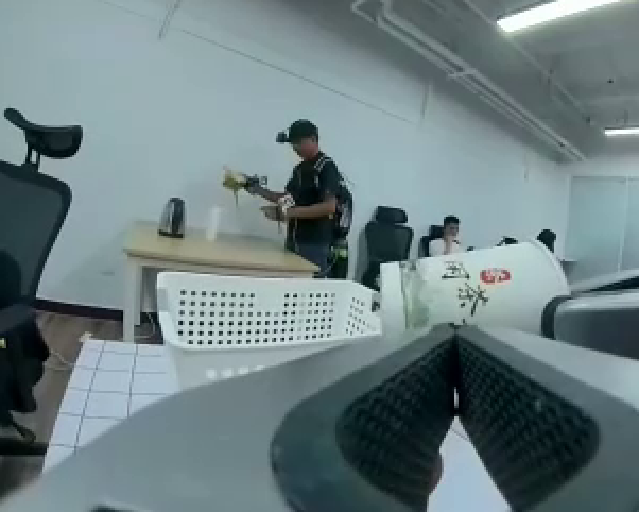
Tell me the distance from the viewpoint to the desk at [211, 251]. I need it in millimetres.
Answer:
Its depth is about 1938 millimetres.
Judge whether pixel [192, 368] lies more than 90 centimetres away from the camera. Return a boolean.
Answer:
False
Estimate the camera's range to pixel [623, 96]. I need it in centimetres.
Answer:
It's 285.5 centimetres away.
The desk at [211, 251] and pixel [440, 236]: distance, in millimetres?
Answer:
The distance is about 2593 millimetres.
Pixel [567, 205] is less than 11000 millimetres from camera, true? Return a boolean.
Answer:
True
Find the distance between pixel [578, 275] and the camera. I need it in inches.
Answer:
177.1 inches from the camera.
